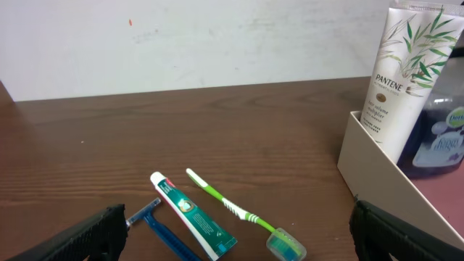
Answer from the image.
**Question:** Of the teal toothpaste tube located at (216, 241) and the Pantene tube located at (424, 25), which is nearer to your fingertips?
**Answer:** The teal toothpaste tube

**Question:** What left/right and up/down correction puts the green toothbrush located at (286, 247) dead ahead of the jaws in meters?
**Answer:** 0.054 meters right, then 0.137 meters down

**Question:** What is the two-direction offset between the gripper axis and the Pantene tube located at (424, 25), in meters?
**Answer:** 0.160 meters right, then 0.066 meters up

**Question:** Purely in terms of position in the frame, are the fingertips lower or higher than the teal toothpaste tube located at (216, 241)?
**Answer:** Higher

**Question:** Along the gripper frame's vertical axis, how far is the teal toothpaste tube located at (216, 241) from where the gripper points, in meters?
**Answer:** 0.144 meters down

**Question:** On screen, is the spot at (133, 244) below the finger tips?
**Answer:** Yes

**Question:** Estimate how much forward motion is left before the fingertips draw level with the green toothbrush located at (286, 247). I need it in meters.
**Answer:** About 0.090 meters

